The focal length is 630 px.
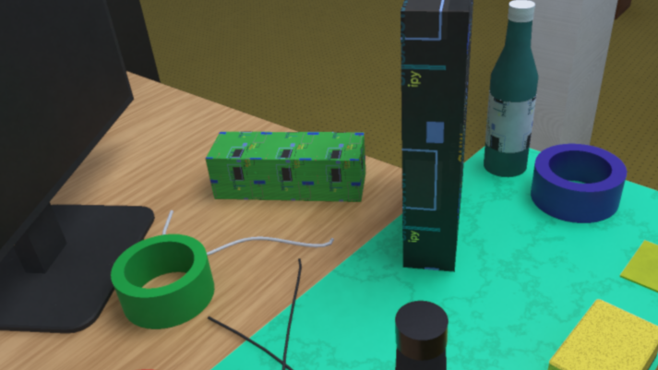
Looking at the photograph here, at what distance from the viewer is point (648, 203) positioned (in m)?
0.786

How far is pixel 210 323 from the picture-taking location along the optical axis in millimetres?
680

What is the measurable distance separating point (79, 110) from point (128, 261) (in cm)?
22.6

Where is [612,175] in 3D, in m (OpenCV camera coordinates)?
(0.347, -0.011, 0.759)

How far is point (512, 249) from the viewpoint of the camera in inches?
28.92

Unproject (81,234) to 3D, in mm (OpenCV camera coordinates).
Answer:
(-315, 64, 811)

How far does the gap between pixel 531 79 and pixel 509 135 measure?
0.078 meters

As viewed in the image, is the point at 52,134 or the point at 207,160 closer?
the point at 52,134

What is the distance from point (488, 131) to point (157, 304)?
0.476m

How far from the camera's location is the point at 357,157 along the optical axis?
0.806 m

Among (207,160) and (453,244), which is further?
(207,160)

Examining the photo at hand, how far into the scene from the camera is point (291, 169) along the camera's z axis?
82.3cm

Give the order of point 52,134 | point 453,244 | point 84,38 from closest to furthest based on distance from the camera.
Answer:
point 453,244 < point 52,134 < point 84,38

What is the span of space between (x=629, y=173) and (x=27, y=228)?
2.168m

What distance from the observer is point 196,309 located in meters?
0.687

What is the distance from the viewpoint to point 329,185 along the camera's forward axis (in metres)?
0.830

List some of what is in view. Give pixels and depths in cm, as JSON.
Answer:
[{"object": "bottle", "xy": [512, 97], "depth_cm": 78.7}]

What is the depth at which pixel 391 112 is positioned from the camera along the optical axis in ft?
9.279
